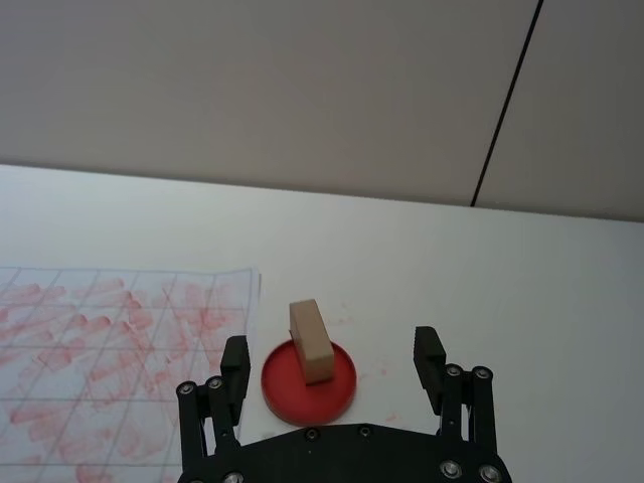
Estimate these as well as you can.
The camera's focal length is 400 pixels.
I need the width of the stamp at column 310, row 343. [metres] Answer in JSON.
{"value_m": 0.022}
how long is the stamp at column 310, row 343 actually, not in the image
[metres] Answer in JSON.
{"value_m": 0.054}
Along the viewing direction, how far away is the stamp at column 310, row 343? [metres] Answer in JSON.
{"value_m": 0.246}
